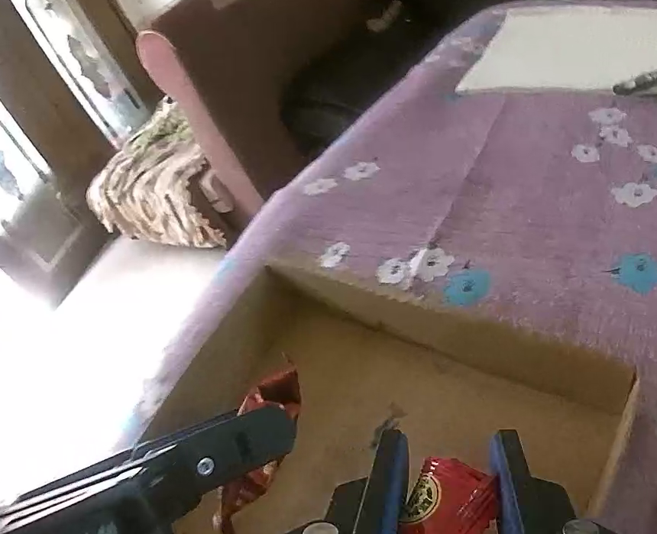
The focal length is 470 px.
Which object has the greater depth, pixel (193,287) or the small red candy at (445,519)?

Pixel (193,287)

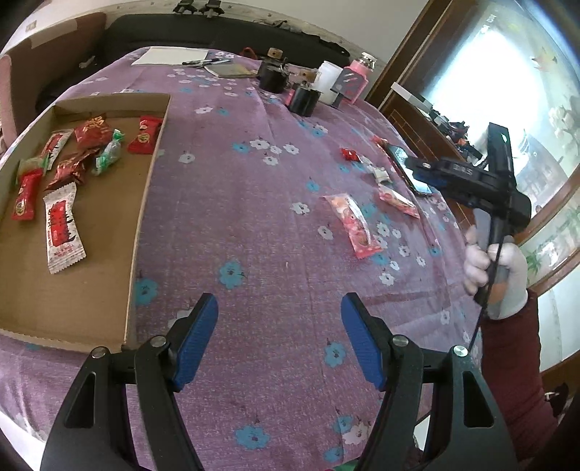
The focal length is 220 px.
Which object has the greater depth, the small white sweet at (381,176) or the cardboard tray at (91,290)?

The small white sweet

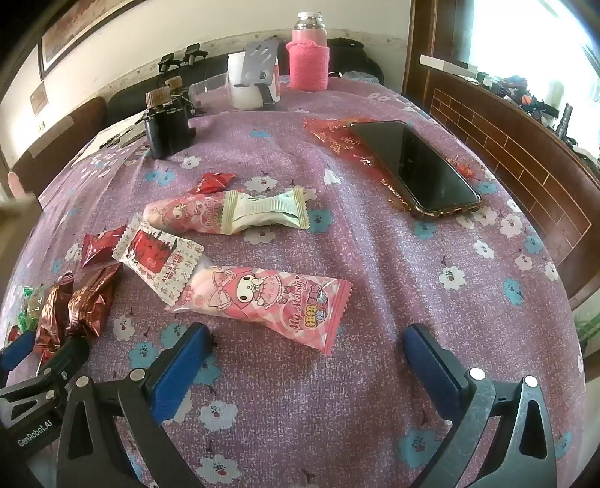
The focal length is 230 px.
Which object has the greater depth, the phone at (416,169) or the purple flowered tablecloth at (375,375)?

The phone

